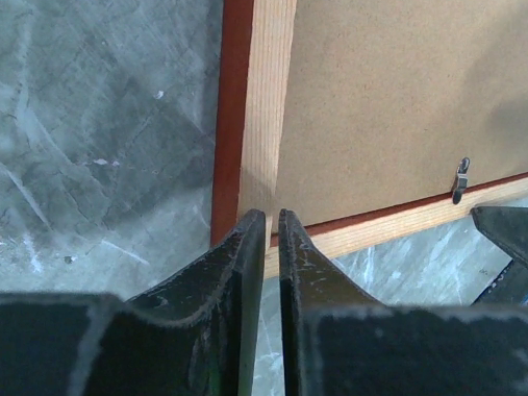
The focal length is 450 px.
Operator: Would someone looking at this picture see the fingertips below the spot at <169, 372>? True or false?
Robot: false
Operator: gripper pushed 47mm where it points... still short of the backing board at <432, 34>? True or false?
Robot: true
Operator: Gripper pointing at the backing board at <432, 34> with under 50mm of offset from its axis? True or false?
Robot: false
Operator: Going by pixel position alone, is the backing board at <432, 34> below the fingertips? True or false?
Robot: false
